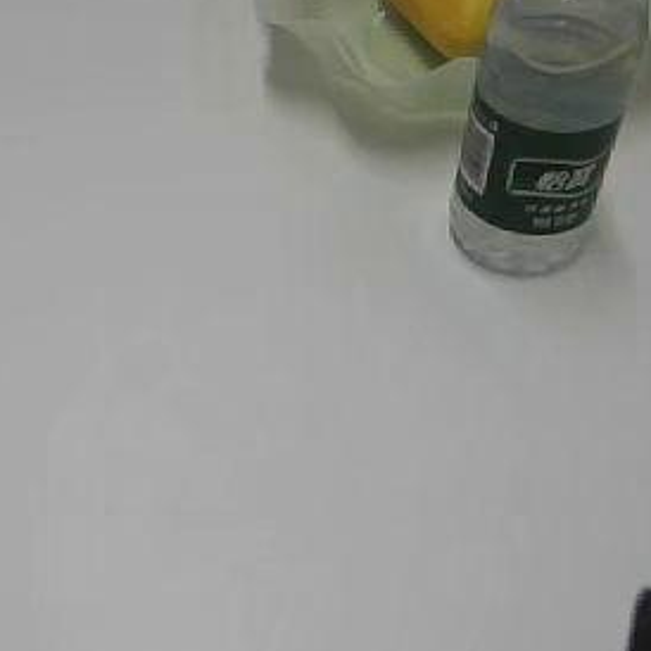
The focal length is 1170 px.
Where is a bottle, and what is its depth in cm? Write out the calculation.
Pixel: (566, 46)
Opposite edges: (491, 27), (637, 70)
Size in pixels = sqrt((637 - 491)^2 + (70 - 27)^2) = 152 px
True size ≈ 5.4 cm
Depth = focal length * true size / size in pixels = 1170 * 5.4 / 152 = 41.6 cm
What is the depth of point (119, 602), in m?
0.381
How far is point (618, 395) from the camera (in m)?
0.442
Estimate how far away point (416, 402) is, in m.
0.438
